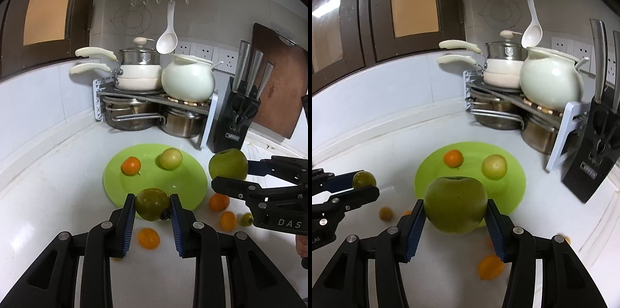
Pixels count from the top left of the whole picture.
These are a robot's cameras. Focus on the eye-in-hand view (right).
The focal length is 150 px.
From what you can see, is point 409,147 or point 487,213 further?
point 409,147

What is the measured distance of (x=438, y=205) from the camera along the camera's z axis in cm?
9.1

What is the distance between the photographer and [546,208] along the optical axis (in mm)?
232

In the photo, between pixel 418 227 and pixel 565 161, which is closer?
pixel 418 227

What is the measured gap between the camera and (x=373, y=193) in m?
0.12

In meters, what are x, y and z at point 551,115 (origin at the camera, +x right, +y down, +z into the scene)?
(0.173, -0.079, 0.253)

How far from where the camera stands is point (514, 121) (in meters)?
0.42

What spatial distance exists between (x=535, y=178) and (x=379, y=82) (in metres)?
0.52

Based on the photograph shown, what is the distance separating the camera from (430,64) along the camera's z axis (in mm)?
422

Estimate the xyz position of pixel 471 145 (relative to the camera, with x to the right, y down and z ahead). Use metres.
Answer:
(0.013, -0.019, 0.358)

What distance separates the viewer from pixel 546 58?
0.20 meters

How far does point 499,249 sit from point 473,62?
1.546ft

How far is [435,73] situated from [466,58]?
0.12 metres

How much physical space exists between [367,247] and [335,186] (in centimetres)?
10.8

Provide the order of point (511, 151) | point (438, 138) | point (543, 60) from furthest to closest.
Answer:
point (438, 138) → point (511, 151) → point (543, 60)

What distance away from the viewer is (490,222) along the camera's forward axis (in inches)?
3.60

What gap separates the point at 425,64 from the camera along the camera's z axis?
413 millimetres

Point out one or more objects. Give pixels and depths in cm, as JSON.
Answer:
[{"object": "large round green apple", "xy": [455, 205], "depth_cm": 8.9}, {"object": "desk", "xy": [382, 151], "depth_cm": 38.5}, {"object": "flat lime-green plate", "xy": [514, 187], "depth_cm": 25.7}]
